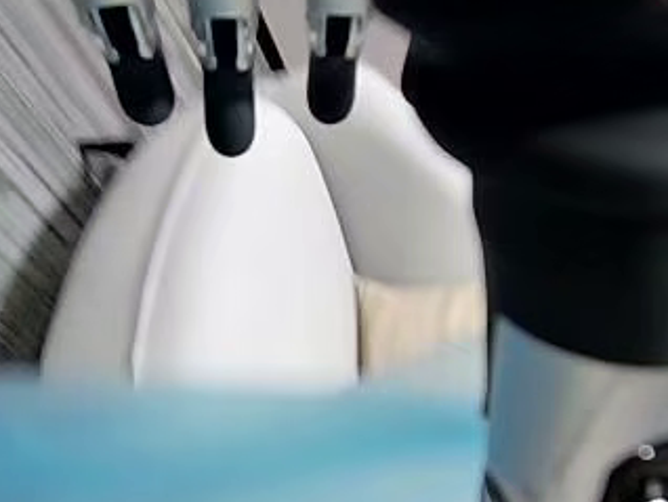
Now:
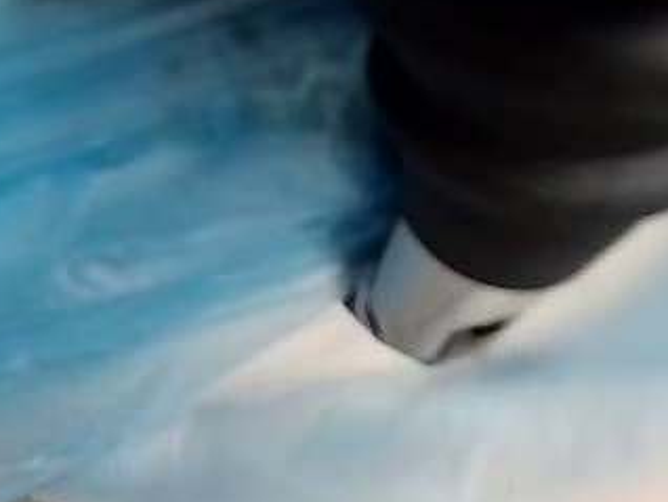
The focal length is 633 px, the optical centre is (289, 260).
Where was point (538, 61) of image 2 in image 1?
on the gripper
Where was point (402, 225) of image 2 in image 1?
on the gripper
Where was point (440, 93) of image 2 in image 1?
on the gripper
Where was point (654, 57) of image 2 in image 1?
on the gripper
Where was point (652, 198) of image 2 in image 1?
on the gripper
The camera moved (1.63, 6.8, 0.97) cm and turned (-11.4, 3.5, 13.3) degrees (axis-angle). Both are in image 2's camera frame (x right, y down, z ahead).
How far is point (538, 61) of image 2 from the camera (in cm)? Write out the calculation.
Same point in image 1: it moves with the camera, so can't triangulate
Depth by eye ≈ 6.7 cm
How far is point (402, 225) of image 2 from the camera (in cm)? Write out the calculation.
Same point in image 1: it moves with the camera, so can't triangulate
Depth by eye ≈ 10.5 cm
